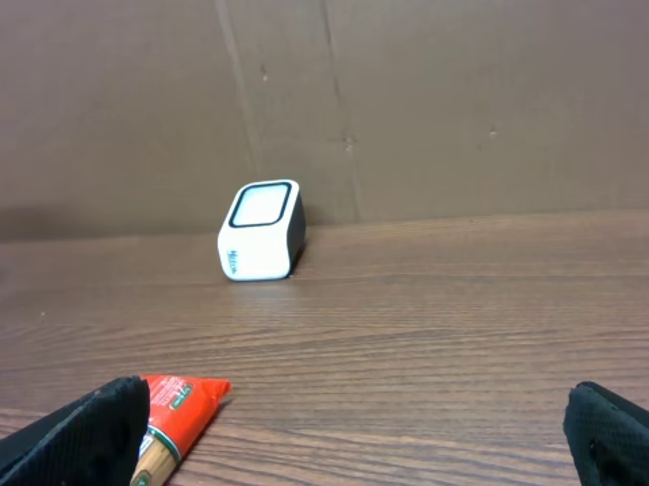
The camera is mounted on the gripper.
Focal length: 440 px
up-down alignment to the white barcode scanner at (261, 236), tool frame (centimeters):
down: 13.8
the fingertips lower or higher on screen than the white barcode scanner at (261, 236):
lower
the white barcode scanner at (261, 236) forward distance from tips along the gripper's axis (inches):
15.7
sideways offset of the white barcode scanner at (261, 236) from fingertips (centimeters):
left: 11.6
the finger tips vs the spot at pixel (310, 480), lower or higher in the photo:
higher
